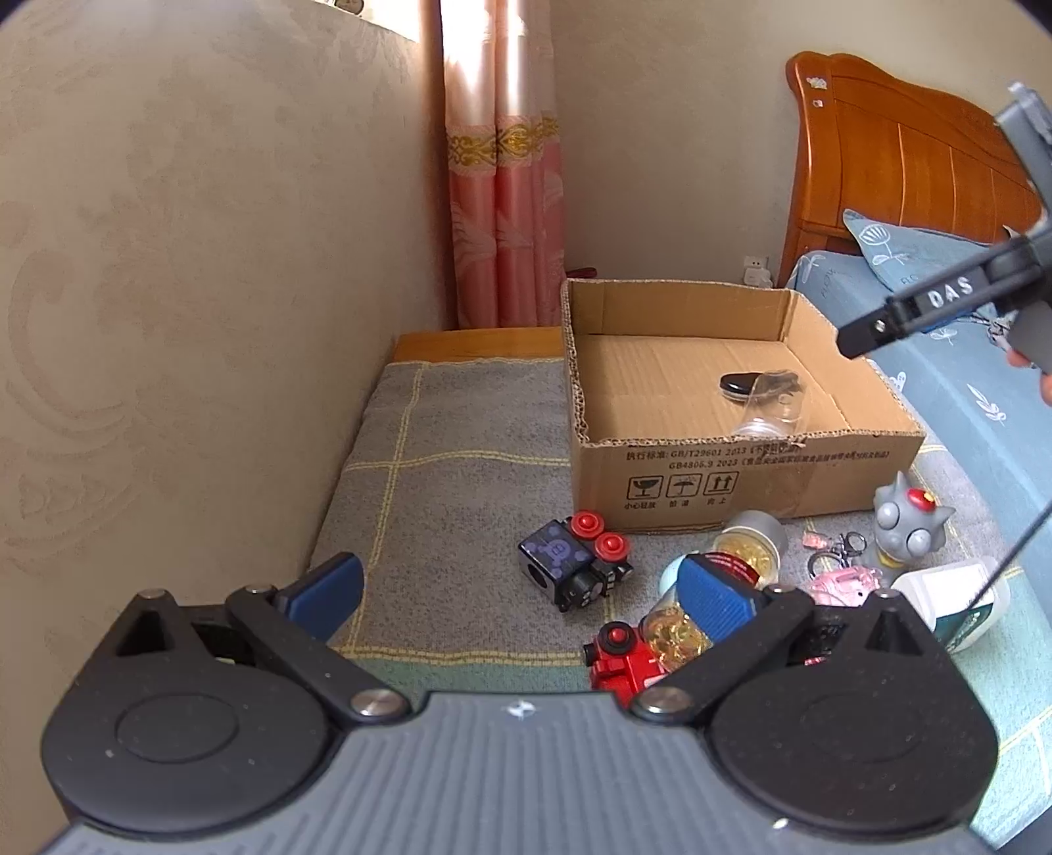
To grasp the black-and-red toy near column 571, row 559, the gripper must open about 2.1 in.
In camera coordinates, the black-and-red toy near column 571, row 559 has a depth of 10.3 in.
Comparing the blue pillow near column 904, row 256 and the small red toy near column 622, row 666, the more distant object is the blue pillow.
